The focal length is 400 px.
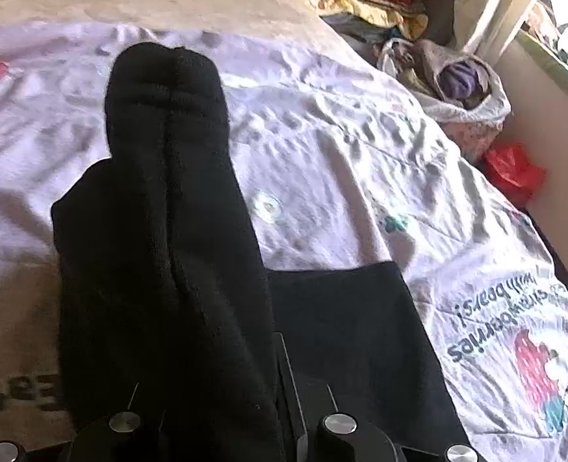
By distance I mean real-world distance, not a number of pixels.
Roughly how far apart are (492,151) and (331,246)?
1.429 m

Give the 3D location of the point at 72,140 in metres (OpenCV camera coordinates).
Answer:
(-0.187, -0.084, 0.317)

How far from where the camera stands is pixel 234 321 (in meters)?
0.093

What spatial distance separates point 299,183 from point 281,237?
0.259 ft

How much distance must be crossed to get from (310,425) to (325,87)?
54.6 cm

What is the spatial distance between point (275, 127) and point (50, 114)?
0.800 ft

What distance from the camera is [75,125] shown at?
1.089ft

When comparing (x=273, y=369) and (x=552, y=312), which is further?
(x=552, y=312)

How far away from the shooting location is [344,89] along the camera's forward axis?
0.580 metres

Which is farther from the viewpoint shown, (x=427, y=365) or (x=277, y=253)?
(x=277, y=253)

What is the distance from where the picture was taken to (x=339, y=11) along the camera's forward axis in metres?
1.381

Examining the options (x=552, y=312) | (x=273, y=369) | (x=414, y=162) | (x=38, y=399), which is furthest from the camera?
(x=414, y=162)

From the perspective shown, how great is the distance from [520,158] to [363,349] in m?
1.583

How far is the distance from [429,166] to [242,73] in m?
0.278

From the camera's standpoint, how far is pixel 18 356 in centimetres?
18.8

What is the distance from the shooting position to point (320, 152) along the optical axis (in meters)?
0.442

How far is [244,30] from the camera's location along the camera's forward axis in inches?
26.02

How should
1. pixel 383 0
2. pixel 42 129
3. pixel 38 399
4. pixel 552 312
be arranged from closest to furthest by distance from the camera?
1. pixel 38 399
2. pixel 42 129
3. pixel 552 312
4. pixel 383 0

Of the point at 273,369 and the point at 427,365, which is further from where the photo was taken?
the point at 427,365

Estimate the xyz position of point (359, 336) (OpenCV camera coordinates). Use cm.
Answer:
(5.5, 7.3, 27.4)

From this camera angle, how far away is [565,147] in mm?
1336

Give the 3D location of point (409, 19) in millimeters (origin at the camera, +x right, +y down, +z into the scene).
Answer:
(579, -926, 1532)

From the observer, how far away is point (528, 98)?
144.2cm
